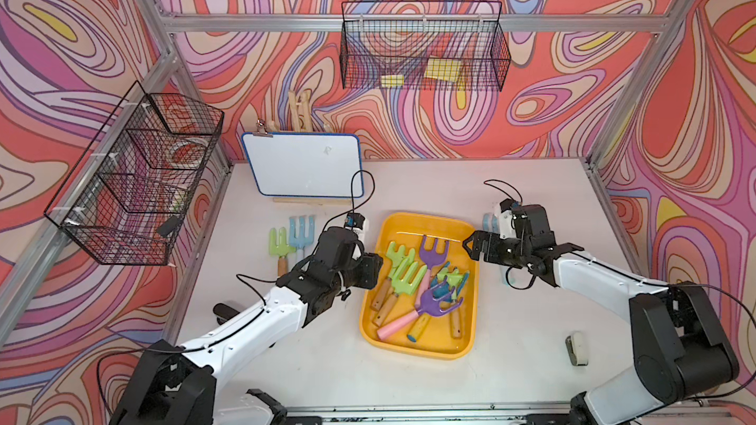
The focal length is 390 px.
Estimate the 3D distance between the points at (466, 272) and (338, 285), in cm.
37.9
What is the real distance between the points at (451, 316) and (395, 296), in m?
0.138
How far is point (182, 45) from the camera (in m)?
0.964
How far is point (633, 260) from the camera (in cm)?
105.0
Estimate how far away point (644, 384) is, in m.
0.489
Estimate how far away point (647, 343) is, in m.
0.469
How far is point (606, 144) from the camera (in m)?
1.193
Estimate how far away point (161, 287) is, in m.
0.882
